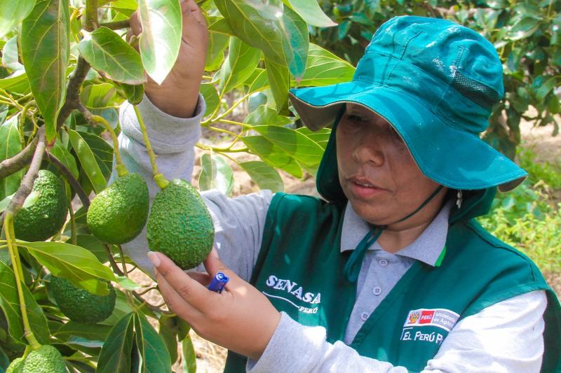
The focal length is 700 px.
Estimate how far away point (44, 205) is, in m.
1.057
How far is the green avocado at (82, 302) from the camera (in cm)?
106.3
